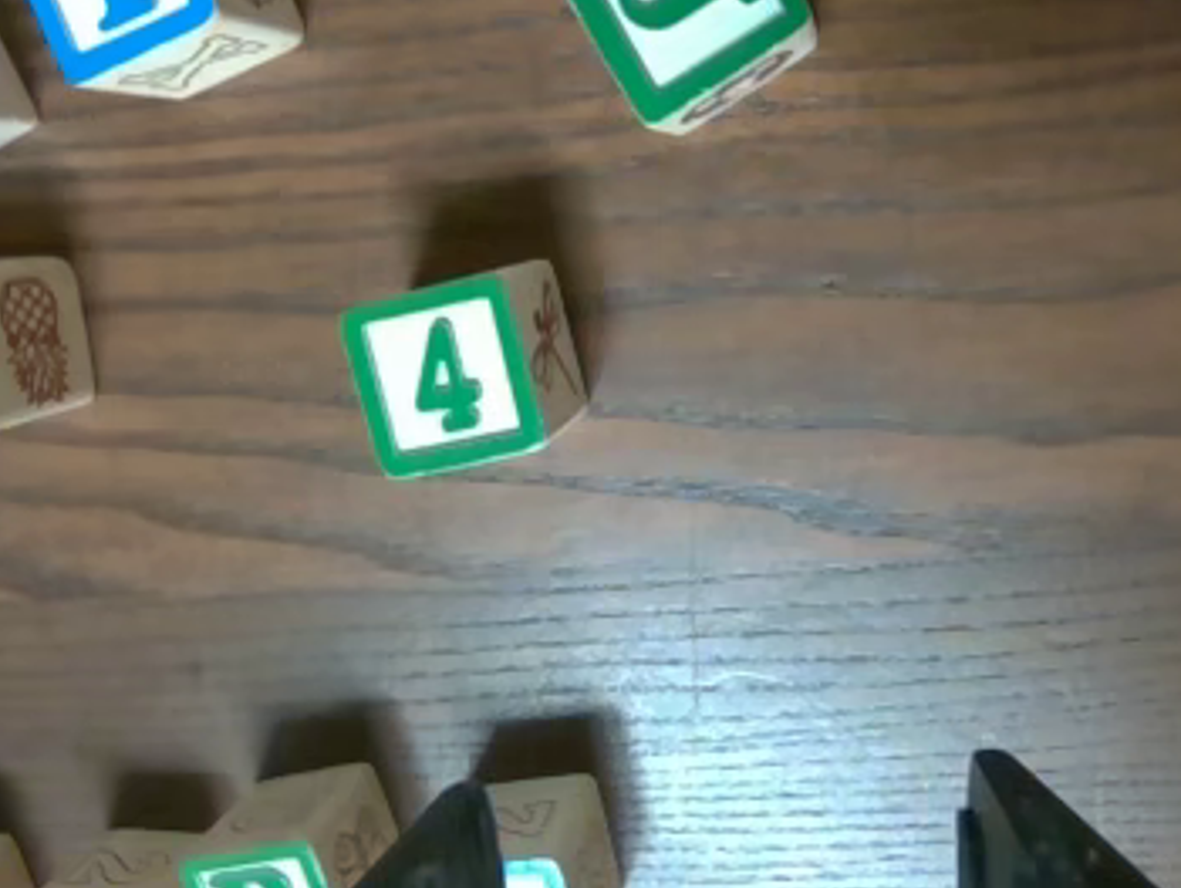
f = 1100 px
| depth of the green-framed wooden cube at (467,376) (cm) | 18.0 |
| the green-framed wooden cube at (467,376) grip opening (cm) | 3.8 |
